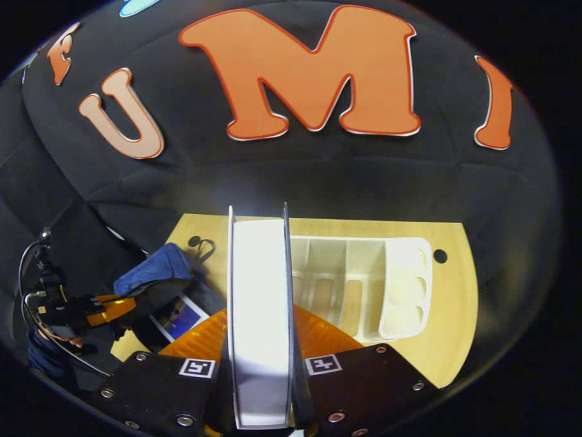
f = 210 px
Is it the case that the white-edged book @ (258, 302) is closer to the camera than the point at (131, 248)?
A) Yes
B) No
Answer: A
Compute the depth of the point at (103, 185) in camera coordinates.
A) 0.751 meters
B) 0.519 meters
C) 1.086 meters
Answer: B
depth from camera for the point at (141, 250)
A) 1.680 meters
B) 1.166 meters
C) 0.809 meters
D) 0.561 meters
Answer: C
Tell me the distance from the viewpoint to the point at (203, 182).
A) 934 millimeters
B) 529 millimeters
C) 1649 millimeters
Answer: B
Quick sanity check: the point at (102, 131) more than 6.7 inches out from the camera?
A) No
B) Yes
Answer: B
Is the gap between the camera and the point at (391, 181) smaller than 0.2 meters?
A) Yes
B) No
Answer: B
